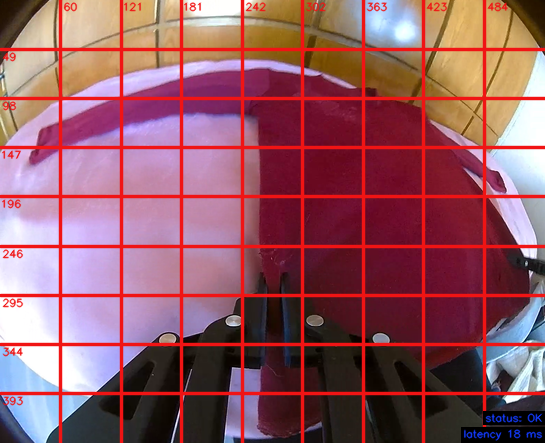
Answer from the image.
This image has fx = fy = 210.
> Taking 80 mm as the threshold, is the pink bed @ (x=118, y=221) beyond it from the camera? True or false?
true
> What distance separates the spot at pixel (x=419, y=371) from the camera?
approx. 42 mm
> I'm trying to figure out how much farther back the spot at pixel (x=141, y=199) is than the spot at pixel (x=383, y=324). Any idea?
approx. 60 mm
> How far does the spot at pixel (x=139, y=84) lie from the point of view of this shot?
approx. 324 mm
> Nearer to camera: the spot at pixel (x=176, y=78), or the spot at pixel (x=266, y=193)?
the spot at pixel (x=266, y=193)
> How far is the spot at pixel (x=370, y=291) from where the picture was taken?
approx. 115 mm
